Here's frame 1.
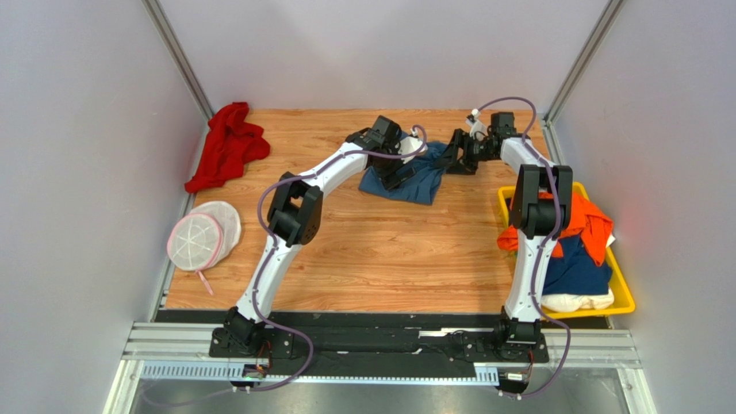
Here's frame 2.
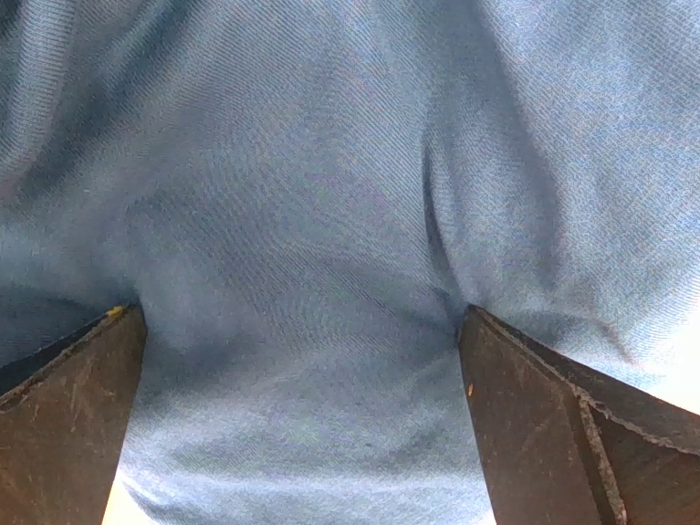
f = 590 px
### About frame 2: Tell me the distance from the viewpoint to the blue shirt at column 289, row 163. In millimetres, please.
128 millimeters

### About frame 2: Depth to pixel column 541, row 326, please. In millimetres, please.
148 millimeters

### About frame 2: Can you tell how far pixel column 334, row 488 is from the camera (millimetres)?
159 millimeters

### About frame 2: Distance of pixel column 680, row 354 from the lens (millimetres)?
152 millimeters

